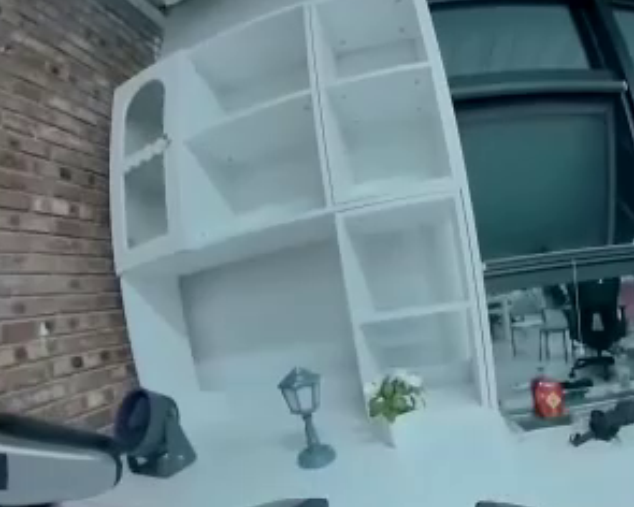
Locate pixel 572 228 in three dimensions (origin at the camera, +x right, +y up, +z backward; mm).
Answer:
(1109, 175, -1193)

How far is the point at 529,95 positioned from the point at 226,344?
1623mm

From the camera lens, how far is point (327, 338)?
1.057 metres

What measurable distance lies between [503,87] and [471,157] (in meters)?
0.337

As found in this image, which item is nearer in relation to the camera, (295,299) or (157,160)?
(157,160)

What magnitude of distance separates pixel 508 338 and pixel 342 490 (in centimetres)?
111.5

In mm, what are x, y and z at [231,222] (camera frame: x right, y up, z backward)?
(-279, 105, -1113)

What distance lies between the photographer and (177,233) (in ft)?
2.957

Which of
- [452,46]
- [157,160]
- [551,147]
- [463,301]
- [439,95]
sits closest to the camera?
[463,301]

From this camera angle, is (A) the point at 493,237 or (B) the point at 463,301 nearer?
(B) the point at 463,301

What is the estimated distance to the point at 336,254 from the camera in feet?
3.556

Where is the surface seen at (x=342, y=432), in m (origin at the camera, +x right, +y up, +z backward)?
(0.044, -0.399, -0.658)

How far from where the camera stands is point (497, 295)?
1.138 metres

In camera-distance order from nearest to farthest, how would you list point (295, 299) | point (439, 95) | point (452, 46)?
point (439, 95), point (295, 299), point (452, 46)

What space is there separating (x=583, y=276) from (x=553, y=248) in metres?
0.218

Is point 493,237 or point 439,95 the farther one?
point 493,237

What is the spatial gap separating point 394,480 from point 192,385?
0.918m

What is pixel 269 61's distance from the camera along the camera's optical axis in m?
1.098

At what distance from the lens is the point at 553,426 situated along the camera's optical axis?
935 millimetres

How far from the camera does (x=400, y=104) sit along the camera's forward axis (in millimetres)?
892

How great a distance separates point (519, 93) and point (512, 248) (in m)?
0.685

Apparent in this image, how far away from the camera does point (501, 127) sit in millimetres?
1343

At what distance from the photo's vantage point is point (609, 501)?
61.0cm
